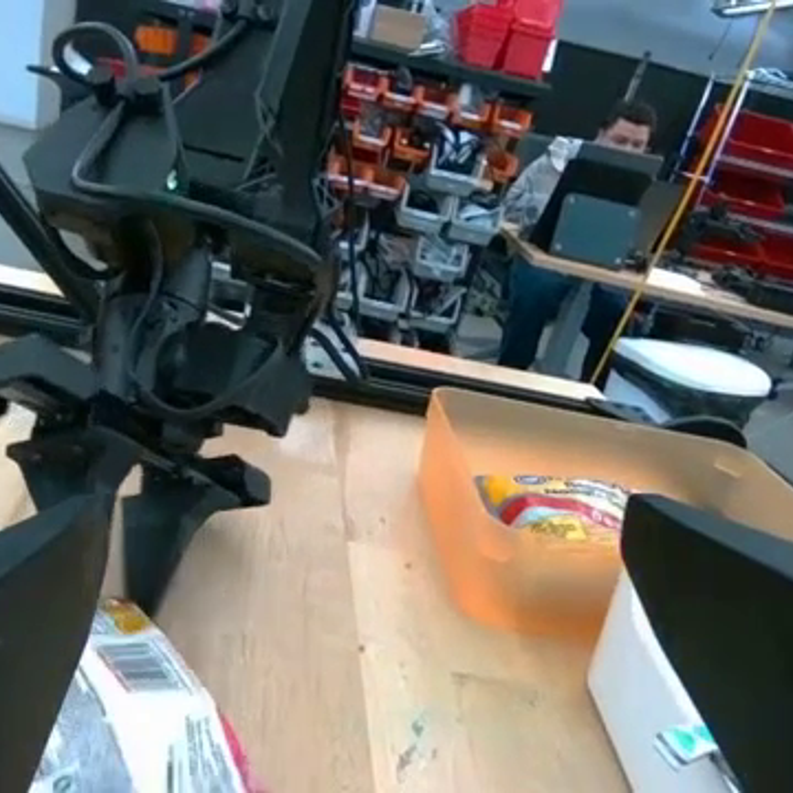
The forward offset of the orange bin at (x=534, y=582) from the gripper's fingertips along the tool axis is 8.9 inches.
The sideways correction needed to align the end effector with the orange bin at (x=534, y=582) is 4.6 inches to the right.
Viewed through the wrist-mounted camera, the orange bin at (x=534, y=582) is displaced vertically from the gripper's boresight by 6.7 inches down.
